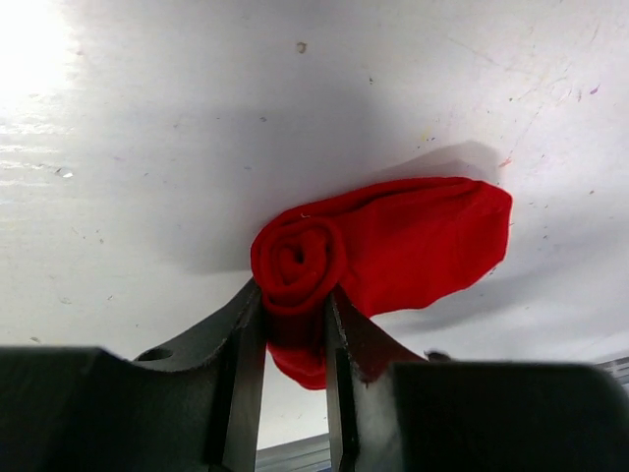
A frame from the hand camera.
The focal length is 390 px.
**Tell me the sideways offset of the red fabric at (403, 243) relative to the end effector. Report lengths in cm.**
Right by 4.4 centimeters

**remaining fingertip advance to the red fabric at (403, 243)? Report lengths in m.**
0.021 meters

